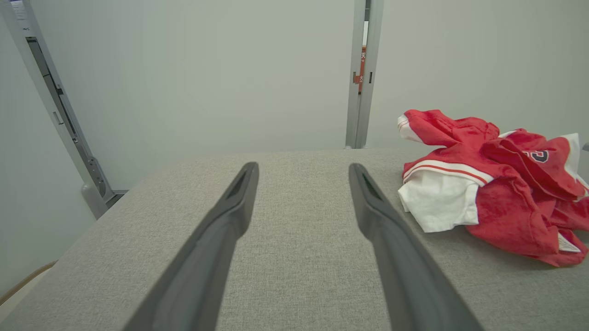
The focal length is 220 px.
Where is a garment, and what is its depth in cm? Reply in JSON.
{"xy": [496, 192], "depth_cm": 23.0}
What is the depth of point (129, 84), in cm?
71.1
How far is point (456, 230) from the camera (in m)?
0.28
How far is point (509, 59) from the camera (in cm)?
69.5
